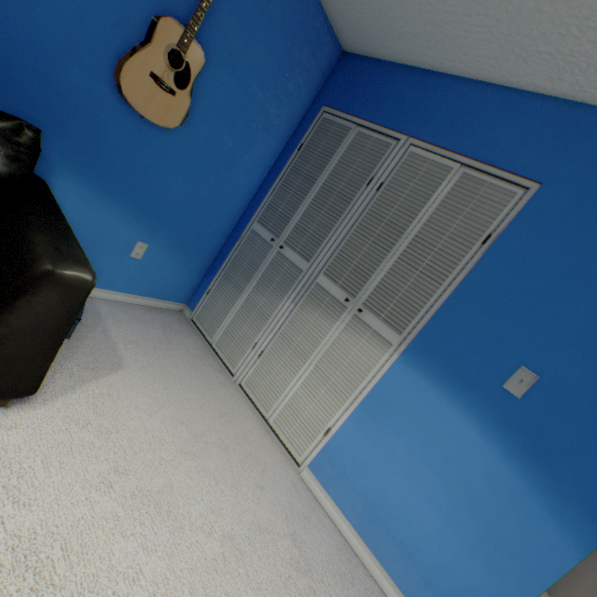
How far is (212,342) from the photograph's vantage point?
2504 millimetres

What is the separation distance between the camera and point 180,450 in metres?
1.51

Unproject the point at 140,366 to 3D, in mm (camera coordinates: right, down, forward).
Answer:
(-977, 418, 1845)

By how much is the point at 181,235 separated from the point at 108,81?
100 centimetres

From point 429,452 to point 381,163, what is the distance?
1738mm

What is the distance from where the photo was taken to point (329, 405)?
1.87 m

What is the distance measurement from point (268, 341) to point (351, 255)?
864mm

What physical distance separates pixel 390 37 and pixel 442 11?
17.4 inches

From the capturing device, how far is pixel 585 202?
4.51ft

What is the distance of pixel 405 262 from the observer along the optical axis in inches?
69.7

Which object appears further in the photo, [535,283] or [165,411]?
[165,411]

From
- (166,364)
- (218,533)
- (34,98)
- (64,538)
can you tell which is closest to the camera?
(64,538)

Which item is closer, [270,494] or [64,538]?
[64,538]

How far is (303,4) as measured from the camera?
1.90 metres

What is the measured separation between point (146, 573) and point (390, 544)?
118 cm

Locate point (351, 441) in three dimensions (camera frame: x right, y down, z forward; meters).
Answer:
(0.31, 0.84, 1.75)

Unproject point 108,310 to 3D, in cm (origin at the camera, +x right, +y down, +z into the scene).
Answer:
(-135, 8, 212)

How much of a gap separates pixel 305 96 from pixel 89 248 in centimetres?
190

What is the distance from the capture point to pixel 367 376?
1.78 metres

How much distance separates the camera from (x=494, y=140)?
63.7 inches

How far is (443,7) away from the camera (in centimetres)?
146

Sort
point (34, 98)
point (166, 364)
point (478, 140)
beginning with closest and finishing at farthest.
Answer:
1. point (34, 98)
2. point (478, 140)
3. point (166, 364)

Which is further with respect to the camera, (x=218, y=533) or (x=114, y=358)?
(x=114, y=358)
